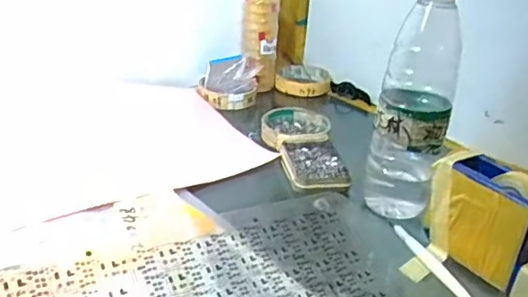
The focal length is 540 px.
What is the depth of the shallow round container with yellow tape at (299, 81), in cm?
82.9
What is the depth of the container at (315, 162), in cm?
59.2
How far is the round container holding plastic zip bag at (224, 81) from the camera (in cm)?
75.1
